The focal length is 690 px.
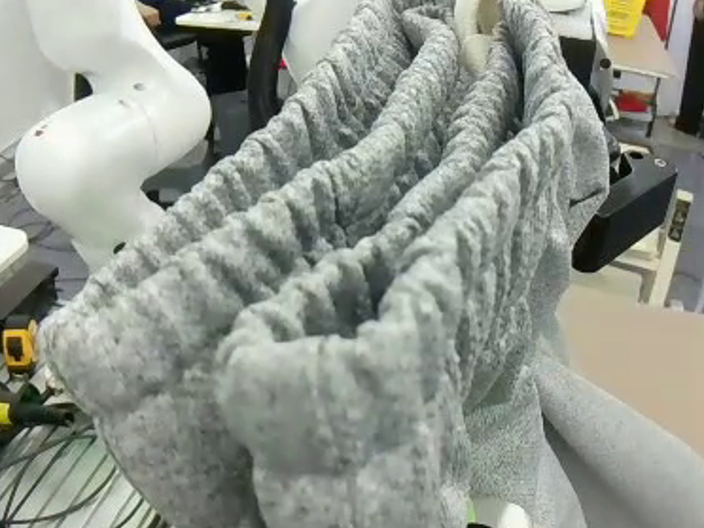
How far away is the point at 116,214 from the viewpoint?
68.8 centimetres

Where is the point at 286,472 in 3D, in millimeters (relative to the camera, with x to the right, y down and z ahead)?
(-6, 20, 63)

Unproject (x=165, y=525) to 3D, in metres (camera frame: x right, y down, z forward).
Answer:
(-0.208, 0.283, 0.694)

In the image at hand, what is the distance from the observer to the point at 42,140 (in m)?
0.610

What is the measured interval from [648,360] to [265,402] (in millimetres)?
760

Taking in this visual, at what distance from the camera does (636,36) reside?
2407 millimetres

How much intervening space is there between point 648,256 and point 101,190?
5.456ft

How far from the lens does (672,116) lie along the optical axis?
4227 millimetres

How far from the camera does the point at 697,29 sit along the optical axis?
3.660 meters

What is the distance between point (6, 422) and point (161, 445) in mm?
786

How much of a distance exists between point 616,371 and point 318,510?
28.29 inches

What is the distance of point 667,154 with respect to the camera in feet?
12.288

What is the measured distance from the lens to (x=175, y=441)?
7.0 centimetres

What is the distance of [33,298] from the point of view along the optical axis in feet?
3.012

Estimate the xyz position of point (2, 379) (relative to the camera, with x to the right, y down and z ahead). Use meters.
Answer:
(-0.481, 0.155, 0.847)

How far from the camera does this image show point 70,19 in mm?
649
